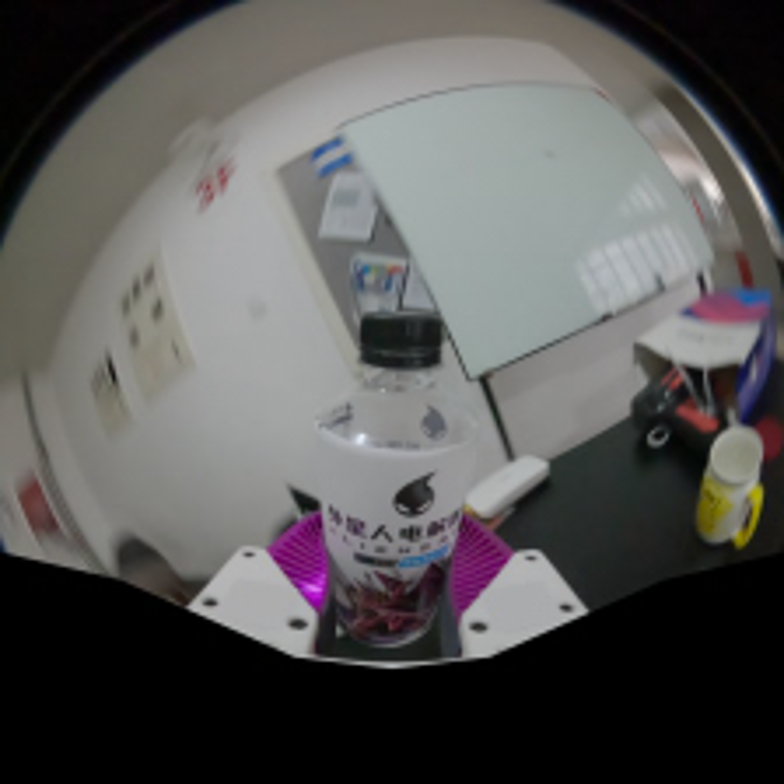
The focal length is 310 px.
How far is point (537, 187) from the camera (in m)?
0.625
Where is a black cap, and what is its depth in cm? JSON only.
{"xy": [404, 337], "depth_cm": 9.1}
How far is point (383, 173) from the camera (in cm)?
68.7
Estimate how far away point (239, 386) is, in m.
1.273
